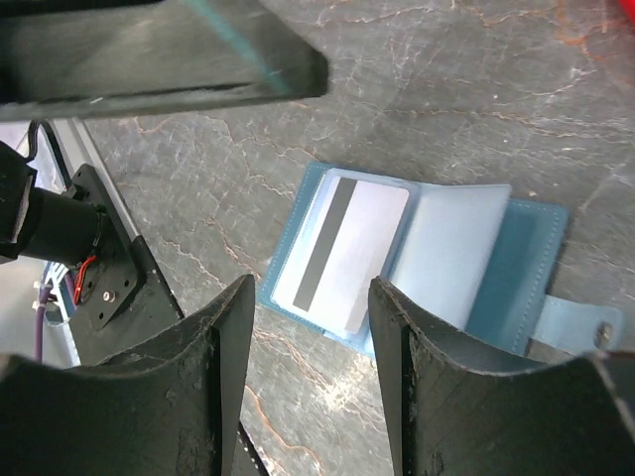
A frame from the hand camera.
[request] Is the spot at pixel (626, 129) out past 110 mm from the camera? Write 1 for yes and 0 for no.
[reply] 1
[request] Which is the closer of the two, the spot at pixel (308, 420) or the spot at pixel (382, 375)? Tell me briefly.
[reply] The spot at pixel (382, 375), I think.
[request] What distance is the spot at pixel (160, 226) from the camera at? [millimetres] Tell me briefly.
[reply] Somewhere near 349 mm.
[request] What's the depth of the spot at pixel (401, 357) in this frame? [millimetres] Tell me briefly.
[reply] 94 mm.
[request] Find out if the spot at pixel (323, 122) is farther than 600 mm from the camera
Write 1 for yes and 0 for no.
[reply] 0
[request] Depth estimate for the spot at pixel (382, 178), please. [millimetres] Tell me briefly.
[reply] I'd say 230 mm.
